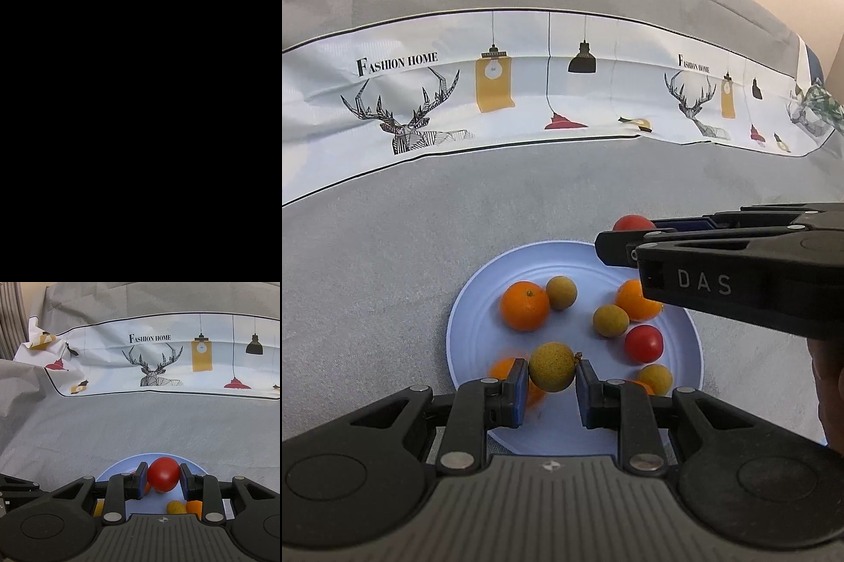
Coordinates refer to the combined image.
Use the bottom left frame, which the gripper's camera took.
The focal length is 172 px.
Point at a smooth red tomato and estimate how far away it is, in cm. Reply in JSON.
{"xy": [163, 474], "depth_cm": 13.3}
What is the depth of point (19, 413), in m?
0.334
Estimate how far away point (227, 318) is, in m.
0.411
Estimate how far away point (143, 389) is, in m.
0.461
